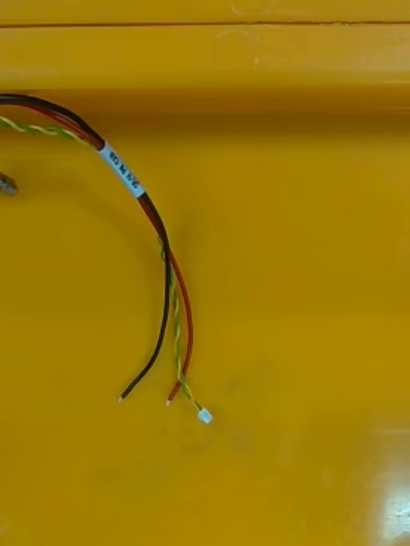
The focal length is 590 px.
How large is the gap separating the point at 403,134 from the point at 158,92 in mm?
110

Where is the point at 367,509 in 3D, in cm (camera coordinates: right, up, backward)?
(7.8, -11.3, -27.3)

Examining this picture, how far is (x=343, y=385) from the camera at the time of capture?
0.845 ft

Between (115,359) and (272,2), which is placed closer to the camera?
(272,2)

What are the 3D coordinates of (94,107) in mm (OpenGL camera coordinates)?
(-35, 51, -188)

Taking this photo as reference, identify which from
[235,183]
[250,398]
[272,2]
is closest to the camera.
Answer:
[272,2]

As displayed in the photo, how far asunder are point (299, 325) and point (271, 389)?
0.031 m

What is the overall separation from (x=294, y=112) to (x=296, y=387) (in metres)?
0.113

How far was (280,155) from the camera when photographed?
9.22 inches

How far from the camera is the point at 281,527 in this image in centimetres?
27.2

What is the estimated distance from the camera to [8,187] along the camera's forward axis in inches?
8.89

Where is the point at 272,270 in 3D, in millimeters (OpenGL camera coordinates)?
(27, 0, -244)

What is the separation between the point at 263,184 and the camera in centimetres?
23.6

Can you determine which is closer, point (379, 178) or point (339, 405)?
point (379, 178)

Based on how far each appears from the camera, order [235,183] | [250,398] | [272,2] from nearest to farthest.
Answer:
[272,2] → [235,183] → [250,398]

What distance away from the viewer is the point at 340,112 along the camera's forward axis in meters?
0.230

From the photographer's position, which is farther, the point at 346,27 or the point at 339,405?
the point at 339,405

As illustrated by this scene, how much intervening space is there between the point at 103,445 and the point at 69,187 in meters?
0.114

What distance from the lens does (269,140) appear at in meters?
0.233

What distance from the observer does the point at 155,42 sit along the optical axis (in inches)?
6.35

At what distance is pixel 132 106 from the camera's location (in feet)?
0.637

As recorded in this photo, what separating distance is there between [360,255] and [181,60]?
118 mm

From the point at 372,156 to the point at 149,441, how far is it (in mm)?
150
